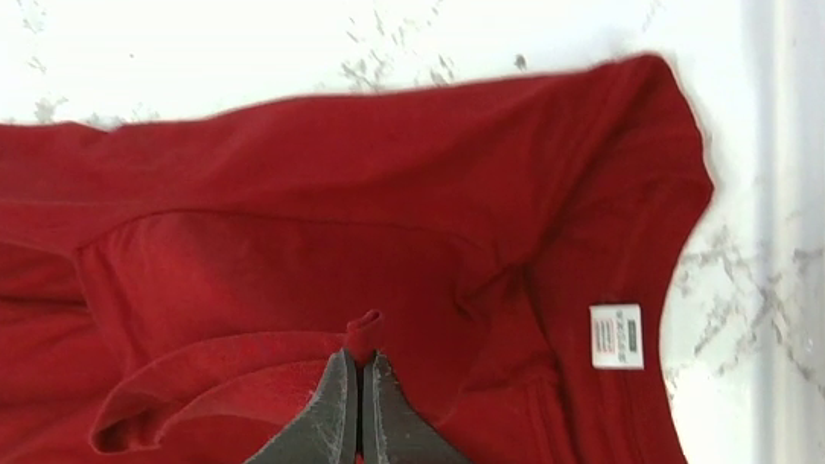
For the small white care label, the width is 0.8 in.
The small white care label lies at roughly 9.8 in from the camera.
